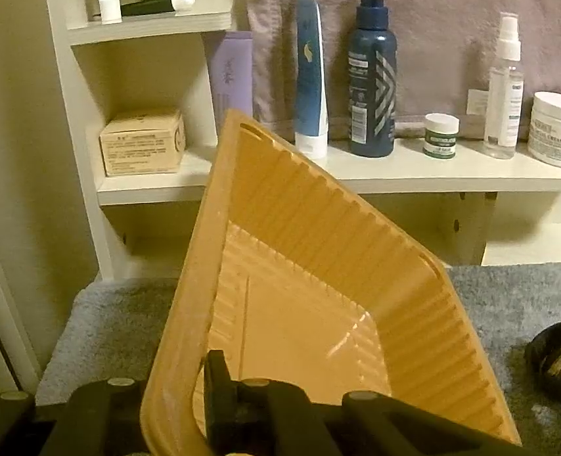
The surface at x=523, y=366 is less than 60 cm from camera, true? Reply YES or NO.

YES

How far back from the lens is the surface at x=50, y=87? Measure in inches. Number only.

16.7

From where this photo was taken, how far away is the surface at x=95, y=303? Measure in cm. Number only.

39.0

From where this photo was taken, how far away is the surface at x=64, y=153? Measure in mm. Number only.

458

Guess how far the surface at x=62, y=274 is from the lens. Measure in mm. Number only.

529

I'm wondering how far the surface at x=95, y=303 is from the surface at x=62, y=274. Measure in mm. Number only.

169

